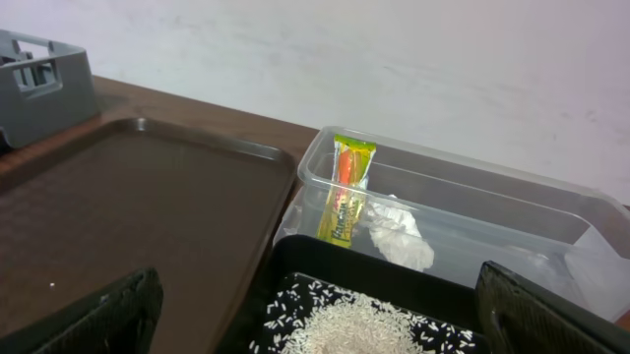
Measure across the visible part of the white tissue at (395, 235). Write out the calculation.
Actual span: about 4.5 cm
Endpoints: (377, 247), (415, 224)
Span in pixels = sqrt((415 - 377)^2 + (247 - 224)^2) = 44 px
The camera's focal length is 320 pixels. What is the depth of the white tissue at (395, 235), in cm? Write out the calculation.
Distance from the camera = focal length * actual span / span in pixels = 320 * 4.5 / 44 = 32.7 cm
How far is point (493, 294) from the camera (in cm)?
8.6
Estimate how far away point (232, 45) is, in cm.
58.0
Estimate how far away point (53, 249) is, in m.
0.29
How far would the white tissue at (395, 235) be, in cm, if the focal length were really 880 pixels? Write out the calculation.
Distance from the camera = focal length * actual span / span in pixels = 880 * 4.5 / 44 = 90.0 cm
